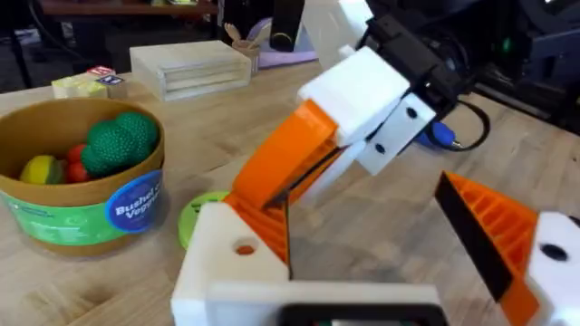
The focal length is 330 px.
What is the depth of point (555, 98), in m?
1.556
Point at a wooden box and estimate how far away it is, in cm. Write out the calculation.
Location: (189, 67)
Endpoints: (134, 75), (251, 65)
Size in the image = sqrt((251 - 134)**2 + (75 - 65)**2) = 117 px
Actual size ~ 20.9 cm
Distance from the camera = focal length * actual size / size in the image = 330 * 20.9 / 117 = 58.9 cm
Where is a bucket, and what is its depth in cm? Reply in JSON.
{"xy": [82, 196], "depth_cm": 24.7}
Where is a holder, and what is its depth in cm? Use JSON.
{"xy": [77, 213], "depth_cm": 25.6}
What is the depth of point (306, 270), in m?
0.336
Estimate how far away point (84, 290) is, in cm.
28.0
